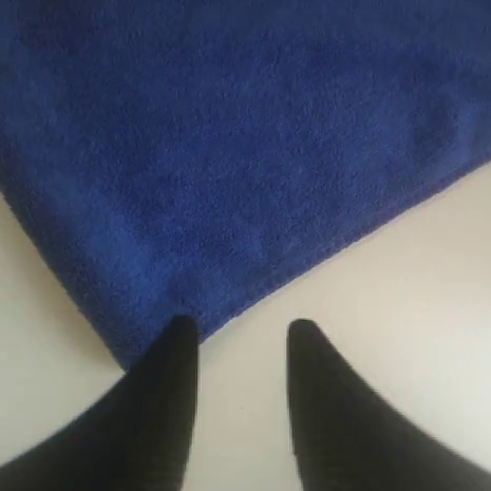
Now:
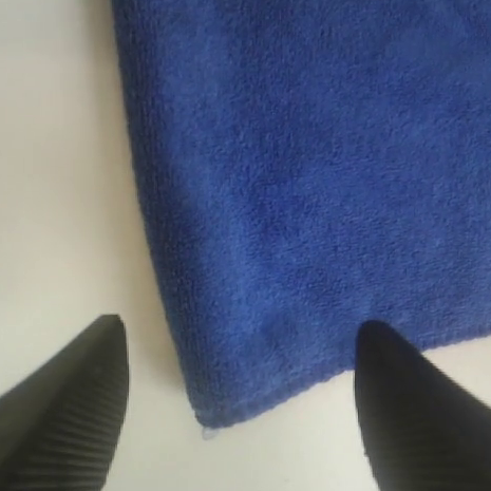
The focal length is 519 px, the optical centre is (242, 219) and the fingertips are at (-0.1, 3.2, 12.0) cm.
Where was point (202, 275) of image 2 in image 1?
[94, 266]
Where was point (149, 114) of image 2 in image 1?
[0, 155]
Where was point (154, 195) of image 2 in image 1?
[30, 217]
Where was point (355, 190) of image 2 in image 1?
[211, 153]
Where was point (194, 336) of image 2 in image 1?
[103, 316]
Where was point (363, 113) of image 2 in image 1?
[193, 88]
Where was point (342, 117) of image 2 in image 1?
[175, 98]
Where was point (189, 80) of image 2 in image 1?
[26, 116]
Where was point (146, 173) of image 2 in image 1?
[17, 202]
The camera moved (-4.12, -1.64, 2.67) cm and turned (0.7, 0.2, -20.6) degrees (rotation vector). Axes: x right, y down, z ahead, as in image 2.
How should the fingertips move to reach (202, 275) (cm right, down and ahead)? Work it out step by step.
Match in image 1: (94, 266)
Lens distortion: small
With the camera's turn undone = (94, 266) rotated by (-0.7, -0.2, 20.6) degrees = (84, 217)
Parallax in x = 84 − 202 = -118 px
Pixels from centre = 84 − 242 = -158 px
Depth = (focal length × move right − pixels from centre × move ahead) / parallax = (519 × (-4.12) − (-158) × 2.67) / (-118) = (-2138.28 − (-421.86)) / (-118) = -1716.42 / (-118) = 14.5 cm
Right of the camera = (x − centre x) × depth / focal length = (202 − 242) × 14.5 / 519 = -1.1 cm
Down from the camera = (y − centre y) × depth / focal length = (275 − 219) × 14.5 / 519 = 1.6 cm
Offset = (right, down, depth) − fingertips = (-1.1, 1.6, 14.5) − (-0.1, 3.2, 12.0) = (-1.0, -1.6, 2.5) cm
Between the fingers? no
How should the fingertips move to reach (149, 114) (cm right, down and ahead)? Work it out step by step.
Match in image 1: (0, 155)
Lens distortion: small
With the camera's turn undone = (0, 155) rotated by (-0.7, -0.2, 20.6) degrees = (35, 80)
Parallax in x = 35 − 149 = -114 px
Pixels from centre = 35 − 242 = -207 px
Depth = (focal length × move right − pixels from centre × move ahead) / parallax = (519 × (-4.12) − (-207) × 2.67) / (-114) = (-2138.28 − (-552.69)) / (-114) = -1585.59 / (-114) = 13.9 cm
Right of the camera = (x − centre x) × depth / focal length = (149 − 242) × 13.9 / 519 = -2.5 cm
Down from the camera = (y − centre y) × depth / focal length = (114 − 219) × 13.9 / 519 = -2.8 cm
Offset = (right, down, depth) − fingertips = (-2.5, -2.8, 13.9) − (-0.1, 3.2, 12.0) = (-2.4, -6.0, 1.9) cm
Between the fingers? no
